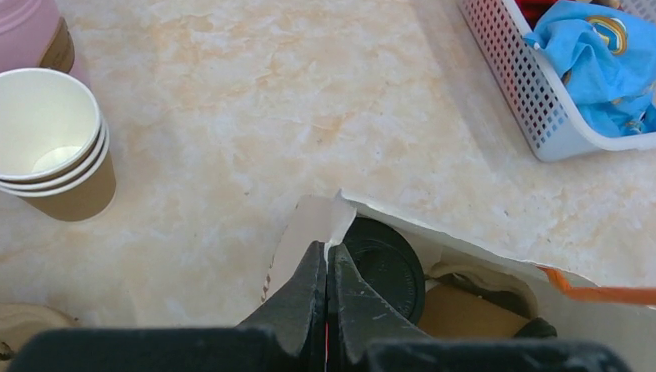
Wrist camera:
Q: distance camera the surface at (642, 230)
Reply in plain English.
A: The surface at (642, 230) sits about 20 inches away.
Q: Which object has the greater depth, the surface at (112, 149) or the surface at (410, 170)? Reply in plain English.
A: The surface at (410, 170), I'd say.
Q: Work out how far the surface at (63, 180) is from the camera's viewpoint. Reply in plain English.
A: About 11 inches.
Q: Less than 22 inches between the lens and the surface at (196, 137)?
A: yes
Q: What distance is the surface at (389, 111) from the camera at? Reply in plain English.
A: Close to 20 inches.
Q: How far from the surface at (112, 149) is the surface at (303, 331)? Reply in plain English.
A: Approximately 16 inches.
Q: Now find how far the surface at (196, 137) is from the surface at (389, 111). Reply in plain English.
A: I get 9 inches.
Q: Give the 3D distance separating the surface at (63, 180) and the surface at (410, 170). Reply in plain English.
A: roughly 13 inches
